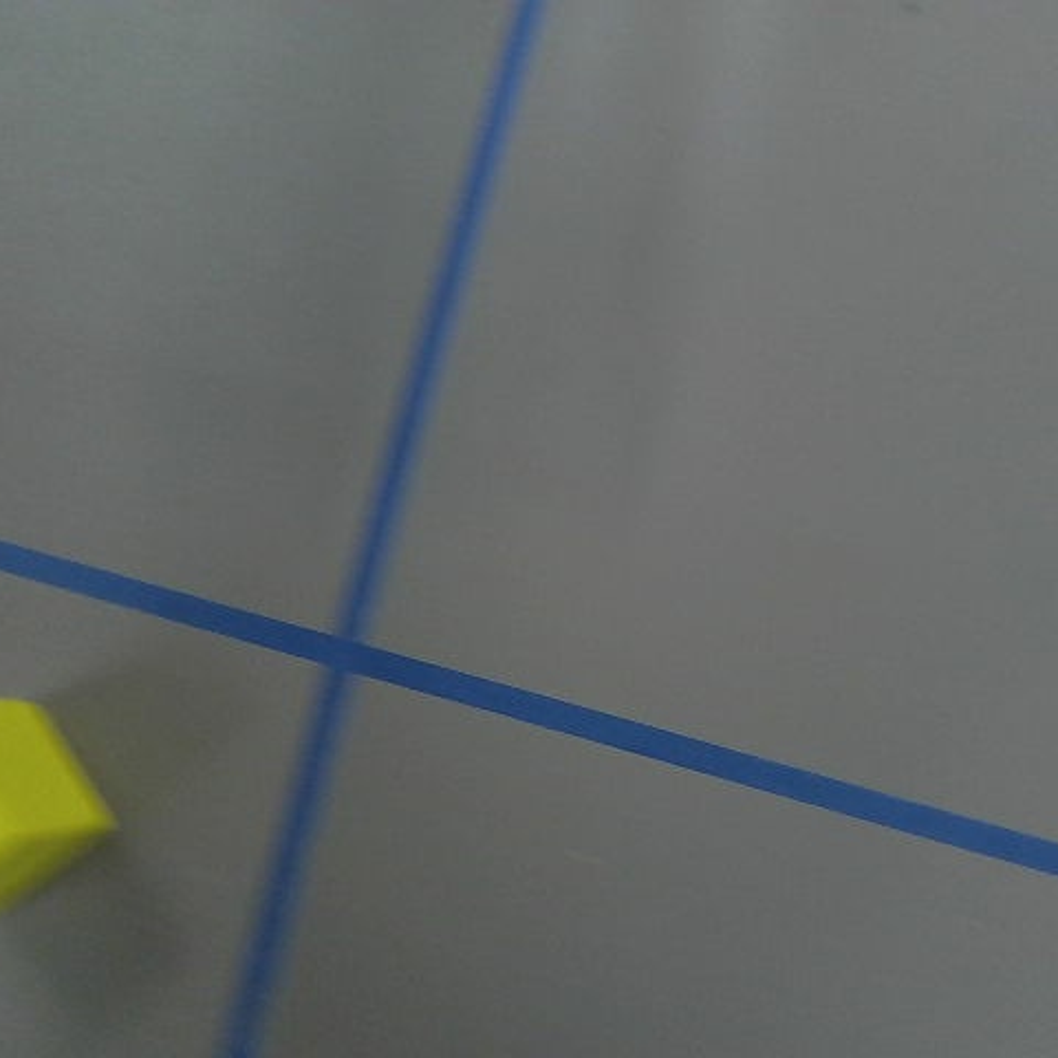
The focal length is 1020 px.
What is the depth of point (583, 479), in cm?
35.3
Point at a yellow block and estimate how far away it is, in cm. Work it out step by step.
Position in the image: (36, 814)
Endpoints: (39, 710), (39, 884)
Apparent span = 884 - 710 = 174 px
Physical span: about 5.7 cm
Depth = focal length * physical span / apparent span = 1020 * 5.7 / 174 = 33.4 cm
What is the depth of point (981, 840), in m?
0.330
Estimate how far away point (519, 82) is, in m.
0.375
